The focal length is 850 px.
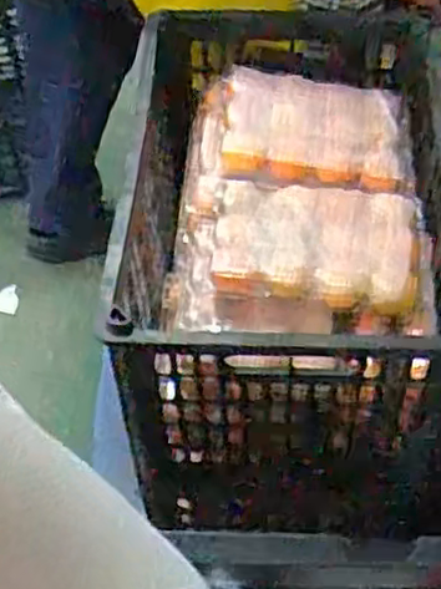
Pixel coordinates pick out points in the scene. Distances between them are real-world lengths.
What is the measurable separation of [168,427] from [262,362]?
0.158 m

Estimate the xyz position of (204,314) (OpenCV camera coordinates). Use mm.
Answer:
(-16, 21, 861)

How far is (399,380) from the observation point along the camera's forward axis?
790mm

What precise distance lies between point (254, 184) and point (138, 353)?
0.879ft

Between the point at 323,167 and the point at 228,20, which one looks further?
the point at 228,20

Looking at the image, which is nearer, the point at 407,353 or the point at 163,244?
the point at 407,353

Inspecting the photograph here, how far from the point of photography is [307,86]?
1031mm

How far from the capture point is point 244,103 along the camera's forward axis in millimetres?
989

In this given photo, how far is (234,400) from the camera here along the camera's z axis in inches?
32.77

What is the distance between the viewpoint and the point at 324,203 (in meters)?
0.932

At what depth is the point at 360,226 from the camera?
925 mm

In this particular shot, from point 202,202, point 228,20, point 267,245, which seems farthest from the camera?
point 228,20

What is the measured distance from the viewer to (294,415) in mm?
868

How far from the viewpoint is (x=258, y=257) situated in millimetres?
851

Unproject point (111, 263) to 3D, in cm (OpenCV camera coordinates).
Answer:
(-9.8, -2.8, 77.4)

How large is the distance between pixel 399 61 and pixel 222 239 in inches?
16.40

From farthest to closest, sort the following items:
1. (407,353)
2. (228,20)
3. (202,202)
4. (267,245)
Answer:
(228,20), (202,202), (267,245), (407,353)

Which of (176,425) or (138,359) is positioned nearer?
(138,359)

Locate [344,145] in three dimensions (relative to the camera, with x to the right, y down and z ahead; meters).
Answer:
(0.142, -0.169, 0.974)

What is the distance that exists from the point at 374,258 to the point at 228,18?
39.4 cm

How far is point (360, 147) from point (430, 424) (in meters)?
0.322

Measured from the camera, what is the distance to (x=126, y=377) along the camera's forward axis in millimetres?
807

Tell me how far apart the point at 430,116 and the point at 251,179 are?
219 mm
